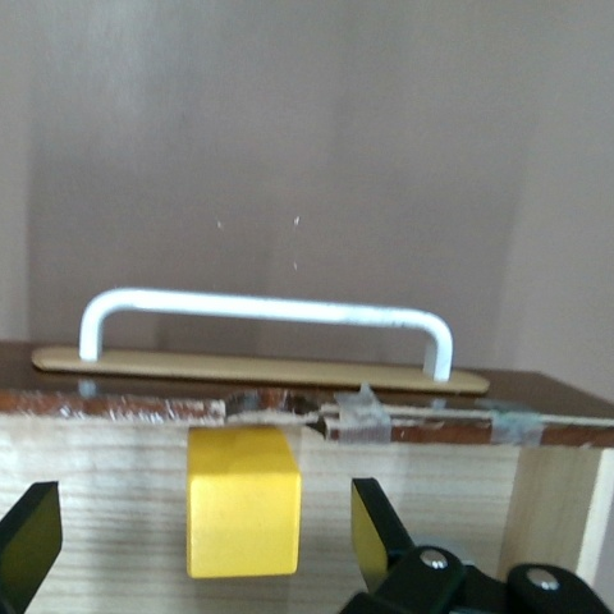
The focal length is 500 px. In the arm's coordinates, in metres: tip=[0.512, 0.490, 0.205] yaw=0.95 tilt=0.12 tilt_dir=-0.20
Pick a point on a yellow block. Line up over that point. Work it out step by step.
Yellow block: at (242, 470)
Where the gripper would land: (206, 328)
Error right in the picture ≈ 0.015 m
Error up in the picture ≈ -0.019 m
Picture right, in the arm's axes = (cos(yaw), sin(yaw)) = (cos(0.95), sin(0.95)) = (0.582, 0.813)
Picture up, in the arm's axes = (-sin(yaw), cos(yaw)) = (-0.813, 0.582)
Move = error right × picture right + error up × picture up = 0.015 × (0.582, 0.813) + (-0.019) × (-0.813, 0.582) = (0.024, 0.001) m
Goal = tip + move = (0.512, 0.490) + (0.024, 0.001) = (0.536, 0.491) m
Length of the move = √(0.024² + 0.001²) = 0.024 m
Lined up already (within 0.02 m)? 0.024 ≥ 0.02, so no
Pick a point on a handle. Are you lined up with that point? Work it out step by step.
Handle: at (125, 299)
Where the gripper would land: (206, 328)
Error right in the picture ≈ -0.031 m
Error up in the picture ≈ 0.053 m
Picture right, in the arm's axes = (cos(yaw), sin(yaw)) = (cos(0.95), sin(0.95)) = (0.582, 0.813)
Picture up, in the arm's axes = (-sin(yaw), cos(yaw)) = (-0.813, 0.582)
Move = error right × picture right + error up × picture up = -0.031 × (0.582, 0.813) + 0.053 × (-0.813, 0.582) = (-0.061, 0.006) m
Goal = tip + move = (0.512, 0.490) + (-0.061, 0.006) = (0.451, 0.496) m
Length of the move = √((-0.061)² + 0.006²) = 0.061 m
Lined up (within 0.02 m)? 0.061 ≥ 0.02, so no
